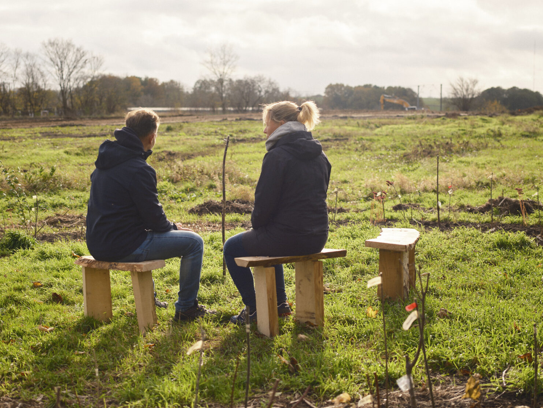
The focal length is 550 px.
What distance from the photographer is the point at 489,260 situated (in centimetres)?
681

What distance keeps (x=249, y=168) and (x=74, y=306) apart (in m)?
10.6

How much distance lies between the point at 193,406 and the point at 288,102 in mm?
2858

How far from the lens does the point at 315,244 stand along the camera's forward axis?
184 inches

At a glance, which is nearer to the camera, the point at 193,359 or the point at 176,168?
the point at 193,359

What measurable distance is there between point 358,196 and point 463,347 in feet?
24.2

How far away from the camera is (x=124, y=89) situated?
74985mm

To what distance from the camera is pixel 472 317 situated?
4.99 m

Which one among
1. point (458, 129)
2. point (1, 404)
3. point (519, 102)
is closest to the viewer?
point (1, 404)

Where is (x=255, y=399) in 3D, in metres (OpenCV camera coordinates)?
(-0.11, 1.24, 3.54)

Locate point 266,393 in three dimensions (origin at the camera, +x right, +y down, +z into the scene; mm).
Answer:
(-38, 1240, 3633)

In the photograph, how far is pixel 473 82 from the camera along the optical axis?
52213 millimetres

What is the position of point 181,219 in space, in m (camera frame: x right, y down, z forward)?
(-1.59, 0.27, 9.64)

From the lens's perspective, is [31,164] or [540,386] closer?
[540,386]

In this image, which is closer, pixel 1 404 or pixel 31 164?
pixel 1 404

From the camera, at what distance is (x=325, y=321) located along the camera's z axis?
16.3 feet

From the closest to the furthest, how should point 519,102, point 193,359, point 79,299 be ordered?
point 193,359 → point 79,299 → point 519,102

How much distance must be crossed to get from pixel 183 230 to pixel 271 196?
0.97 m

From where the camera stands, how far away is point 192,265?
196 inches

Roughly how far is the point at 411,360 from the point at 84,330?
275 cm

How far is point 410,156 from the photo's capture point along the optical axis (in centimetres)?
1809

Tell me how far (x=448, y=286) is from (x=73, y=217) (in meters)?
6.68

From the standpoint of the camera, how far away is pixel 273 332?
179 inches
